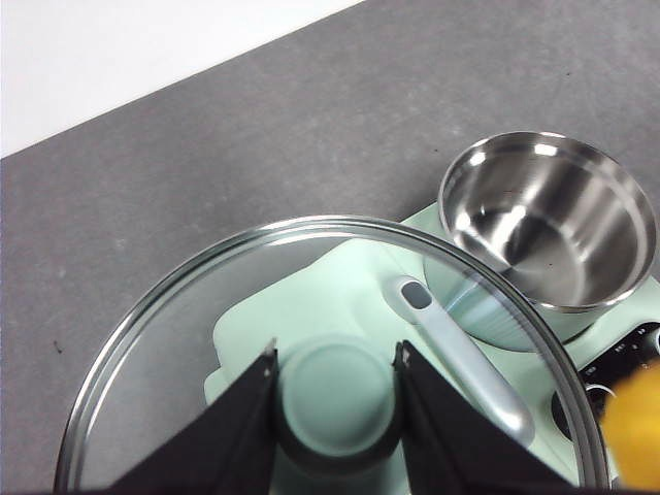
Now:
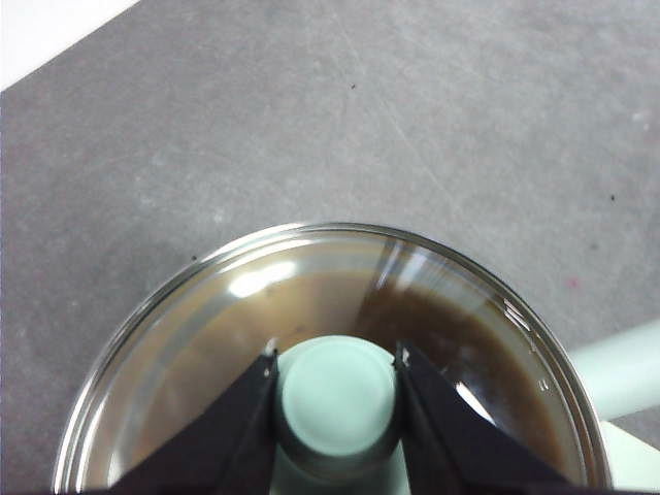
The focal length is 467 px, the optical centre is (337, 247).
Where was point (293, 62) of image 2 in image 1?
[529, 45]
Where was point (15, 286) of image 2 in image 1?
[332, 134]
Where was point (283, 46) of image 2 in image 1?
[524, 32]
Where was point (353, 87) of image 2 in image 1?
[568, 74]
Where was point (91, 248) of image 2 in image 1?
[377, 126]
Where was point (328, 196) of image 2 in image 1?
hidden
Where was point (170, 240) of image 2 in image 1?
[423, 136]
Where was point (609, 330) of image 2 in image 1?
out of view
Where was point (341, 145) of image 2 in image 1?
[548, 111]
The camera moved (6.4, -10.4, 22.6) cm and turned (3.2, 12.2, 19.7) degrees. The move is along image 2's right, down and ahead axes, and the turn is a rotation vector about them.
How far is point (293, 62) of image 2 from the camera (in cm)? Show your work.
In image 1: (529, 45)
Lens distortion: small
With the camera's turn undone = (529, 45) rotated by (-3.2, -12.2, -19.7) degrees = (351, 51)
Disparity in x = 351 − 293 = 58 px
Pixels from centre = 351 − 337 = 14 px
Depth = (focal length × move right − pixels from centre × move ahead) / disparity = (467 × 6.4 − 14 × 22.6) / 58 = (2988.8 − 316.4) / 58 = 2672.4 / 58 = 46.1 cm
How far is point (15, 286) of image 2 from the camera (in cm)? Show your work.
In image 1: (332, 134)
Lens distortion: small
With the camera's turn undone = (332, 134) rotated by (-3.2, -12.2, -19.7) degrees = (199, 183)
Disparity in x = 199 − 15 = 184 px
Pixels from centre = 199 − 337 = -138 px
Depth = (focal length × move right − pixels from centre × move ahead) / disparity = (467 × 6.4 − (-138) × 22.6) / 184 = (2988.8 − (-3118.8)) / 184 = 6107.6 / 184 = 33.2 cm
